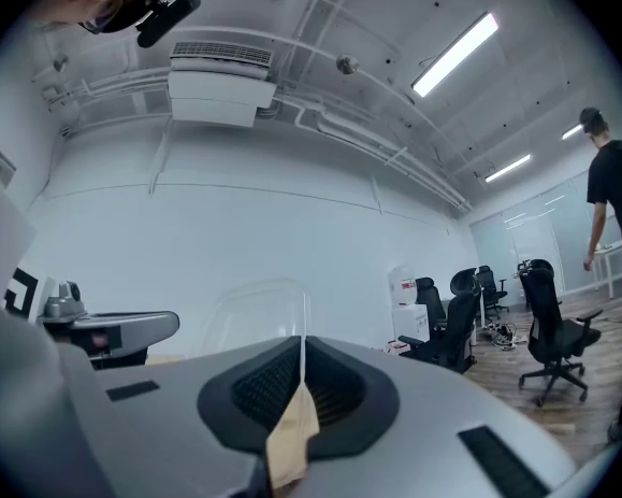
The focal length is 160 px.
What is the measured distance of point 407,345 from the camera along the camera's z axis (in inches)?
55.71

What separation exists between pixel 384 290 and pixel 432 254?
1.612m

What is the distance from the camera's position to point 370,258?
1823mm

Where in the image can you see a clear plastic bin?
(256, 310)

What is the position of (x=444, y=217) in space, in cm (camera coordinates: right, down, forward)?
(332.1, -79.5, 342.2)

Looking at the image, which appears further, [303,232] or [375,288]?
[375,288]

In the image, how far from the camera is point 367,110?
5.951 feet

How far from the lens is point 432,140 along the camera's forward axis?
2605 mm

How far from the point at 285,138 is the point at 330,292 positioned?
192.2 cm

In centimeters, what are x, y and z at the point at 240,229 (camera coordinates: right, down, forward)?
(-59.2, -16.5, 128.2)

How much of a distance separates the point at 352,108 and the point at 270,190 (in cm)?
156.0

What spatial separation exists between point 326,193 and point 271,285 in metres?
1.201

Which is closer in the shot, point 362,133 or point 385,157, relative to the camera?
point 362,133

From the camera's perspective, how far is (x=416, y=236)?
8.065 feet

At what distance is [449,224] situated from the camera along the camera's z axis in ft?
11.539

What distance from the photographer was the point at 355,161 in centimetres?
230.6

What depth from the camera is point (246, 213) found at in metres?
1.347

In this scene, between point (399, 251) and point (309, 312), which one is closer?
point (309, 312)
